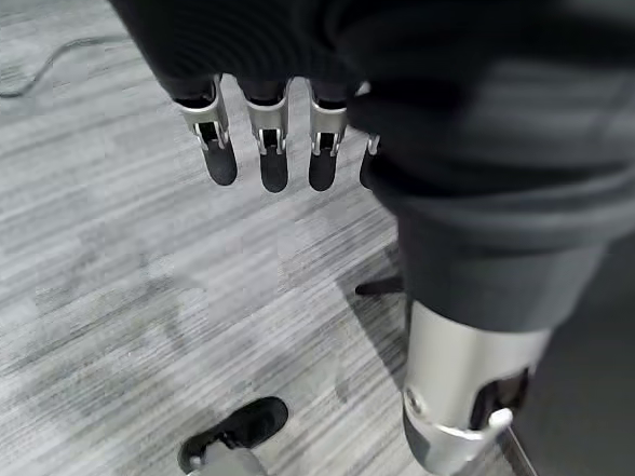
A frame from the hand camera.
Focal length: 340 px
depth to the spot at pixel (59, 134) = 24.1 inches.
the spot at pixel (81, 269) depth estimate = 22.4 inches.
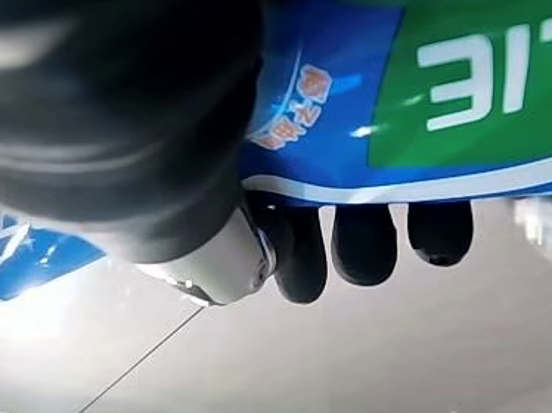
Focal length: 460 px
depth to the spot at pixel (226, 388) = 50.9 inches.
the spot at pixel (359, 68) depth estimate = 3.3 inches.
